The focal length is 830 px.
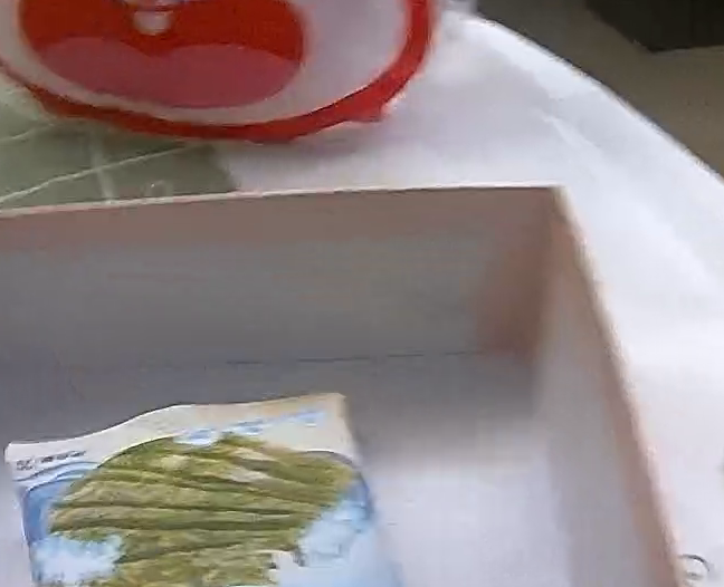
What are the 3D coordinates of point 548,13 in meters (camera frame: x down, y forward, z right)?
(-0.788, 2.203, 0.516)

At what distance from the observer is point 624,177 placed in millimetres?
316

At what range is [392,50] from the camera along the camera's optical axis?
308 millimetres

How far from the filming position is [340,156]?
0.335m

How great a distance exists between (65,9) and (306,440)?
0.211 m

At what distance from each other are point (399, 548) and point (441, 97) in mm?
212

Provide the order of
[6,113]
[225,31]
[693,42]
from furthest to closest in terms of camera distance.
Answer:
[693,42]
[6,113]
[225,31]

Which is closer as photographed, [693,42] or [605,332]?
[605,332]

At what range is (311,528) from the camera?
0.634 ft

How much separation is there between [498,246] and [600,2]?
7.257 feet

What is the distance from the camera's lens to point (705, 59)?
2064mm

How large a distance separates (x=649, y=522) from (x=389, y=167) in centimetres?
20.5

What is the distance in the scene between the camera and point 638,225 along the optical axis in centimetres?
29.6

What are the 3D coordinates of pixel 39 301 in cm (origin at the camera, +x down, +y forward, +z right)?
(0.1, 22.8, -9.2)

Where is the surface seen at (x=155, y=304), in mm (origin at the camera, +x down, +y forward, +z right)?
(2, 233, -58)

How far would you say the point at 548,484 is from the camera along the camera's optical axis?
0.226 m

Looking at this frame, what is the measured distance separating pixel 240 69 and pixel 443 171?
8.8 centimetres

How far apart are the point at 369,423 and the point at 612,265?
10.7cm

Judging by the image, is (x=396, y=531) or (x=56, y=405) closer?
(x=396, y=531)

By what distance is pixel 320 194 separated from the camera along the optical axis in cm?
21.9

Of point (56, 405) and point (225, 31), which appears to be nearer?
point (56, 405)

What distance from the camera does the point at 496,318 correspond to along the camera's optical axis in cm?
24.5

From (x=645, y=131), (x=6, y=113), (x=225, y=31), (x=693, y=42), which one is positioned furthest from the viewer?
(x=693, y=42)
